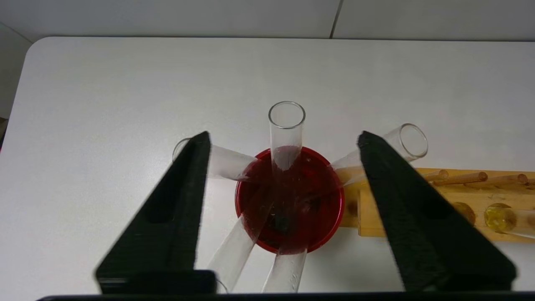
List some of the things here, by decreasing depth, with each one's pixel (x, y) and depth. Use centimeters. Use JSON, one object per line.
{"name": "wooden test tube rack", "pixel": [478, 190], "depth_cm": 21.4}
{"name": "red cup", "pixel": [331, 207], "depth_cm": 21.2}
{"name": "clear glass test tube", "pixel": [500, 218], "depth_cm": 19.5}

